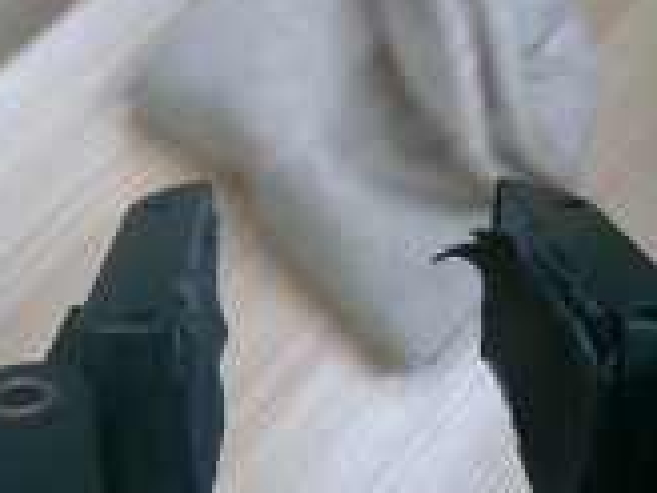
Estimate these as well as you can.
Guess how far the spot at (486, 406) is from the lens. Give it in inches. 7.7 inches from the camera.
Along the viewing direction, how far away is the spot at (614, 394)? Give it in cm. Looks like 7.7 centimetres.
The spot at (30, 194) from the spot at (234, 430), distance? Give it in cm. Approximately 6.5 centimetres.
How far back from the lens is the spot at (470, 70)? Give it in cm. Around 21.4 centimetres.
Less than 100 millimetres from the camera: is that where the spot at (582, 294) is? yes
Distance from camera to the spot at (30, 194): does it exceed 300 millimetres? no
